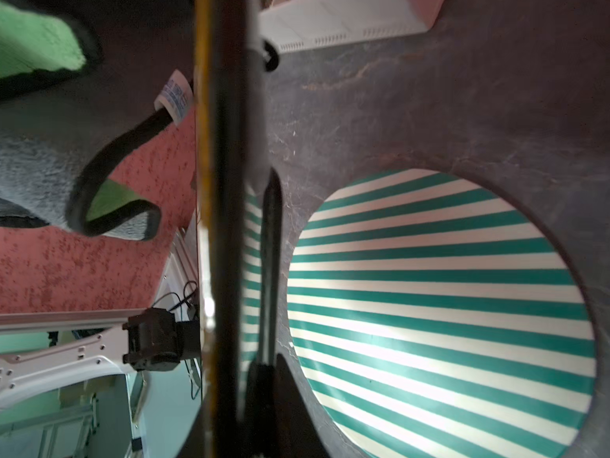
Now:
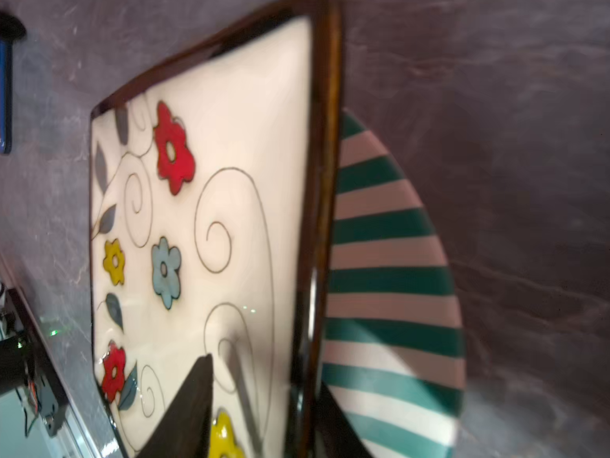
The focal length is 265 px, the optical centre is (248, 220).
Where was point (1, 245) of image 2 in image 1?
[194, 257]
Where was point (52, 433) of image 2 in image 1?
hidden
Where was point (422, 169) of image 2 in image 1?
[557, 230]
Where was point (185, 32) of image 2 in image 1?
[385, 144]
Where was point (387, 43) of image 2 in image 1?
[532, 163]
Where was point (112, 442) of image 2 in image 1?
hidden
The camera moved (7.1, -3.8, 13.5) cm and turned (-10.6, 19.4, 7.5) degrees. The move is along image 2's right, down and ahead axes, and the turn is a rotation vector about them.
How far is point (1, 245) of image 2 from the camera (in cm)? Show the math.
Same point in image 1: (194, 257)
Lens distortion: small
Without the rotation = (194, 257) rotated by (10.6, -19.4, -7.5) degrees = (94, 223)
Parallax in x = 94 - 1 = 93 px
Pixels from centre = 94 - 248 = -154 px
Depth = (focal length * move right - pixels from centre * move ahead) / parallax = (265 * 7.1 - (-154) * 13.5) / 93 = (1881.5 - (-2079)) / 93 = 3960.5 / 93 = 42.6 cm
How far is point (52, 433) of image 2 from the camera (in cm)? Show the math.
Same point in image 1: hidden, so can't triangulate
Depth by eye: about 32.3 cm
